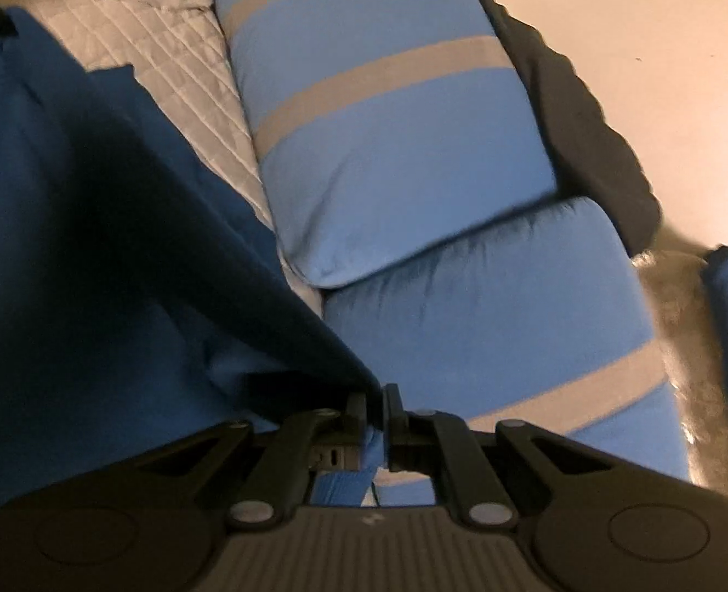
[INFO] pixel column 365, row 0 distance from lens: 36.7 centimetres
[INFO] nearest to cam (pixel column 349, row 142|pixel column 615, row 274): pixel column 615, row 274
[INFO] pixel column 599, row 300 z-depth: 32.0 centimetres
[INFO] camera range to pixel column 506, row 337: 33.3 centimetres
